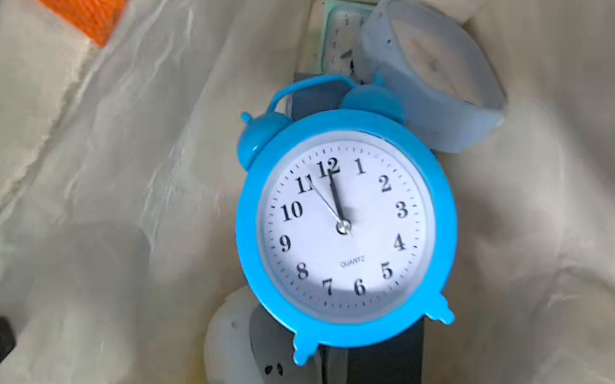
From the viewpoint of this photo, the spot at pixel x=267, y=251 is 164 millimeters away.
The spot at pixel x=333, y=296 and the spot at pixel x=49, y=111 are 108 millimeters apart.
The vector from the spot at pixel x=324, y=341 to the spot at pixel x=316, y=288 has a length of 19 millimeters.
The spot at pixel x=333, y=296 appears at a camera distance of 163 millimeters.
